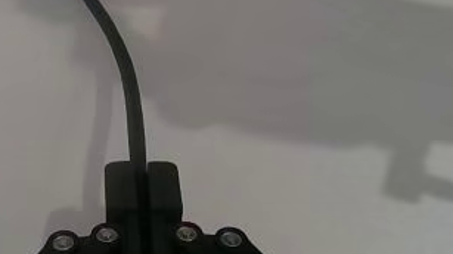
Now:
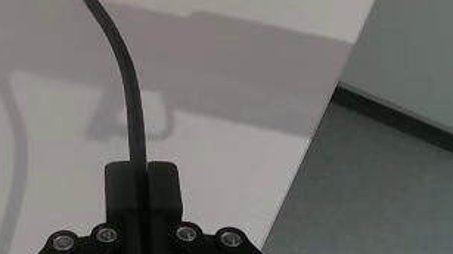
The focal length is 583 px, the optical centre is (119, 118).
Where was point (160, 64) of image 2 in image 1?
[324, 112]
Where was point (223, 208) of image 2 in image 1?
out of view
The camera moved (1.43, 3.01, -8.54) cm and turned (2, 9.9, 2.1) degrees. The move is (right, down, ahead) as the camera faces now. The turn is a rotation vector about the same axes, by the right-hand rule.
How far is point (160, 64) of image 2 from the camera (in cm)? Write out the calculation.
Match in image 1: (324, 112)
Lens distortion: small
Without the rotation = (324, 112) rotated by (-2, -9.9, -2.1) degrees = (216, 127)
Parallax in y = 127 - 64 = 63 px
Pixels from centre = 127 - 118 = 9 px
Depth = (focal length × move down - pixels from centre × move ahead) / parallax = (583 × 3.01 - 9 × (-8.54)) / 63 = (1754.83 - (-76.86)) / 63 = 1831.69 / 63 = 29.1 cm
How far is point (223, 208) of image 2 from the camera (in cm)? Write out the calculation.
Match in image 1: out of view, so can't triangulate
Estimated depth ≈ 25.2 cm
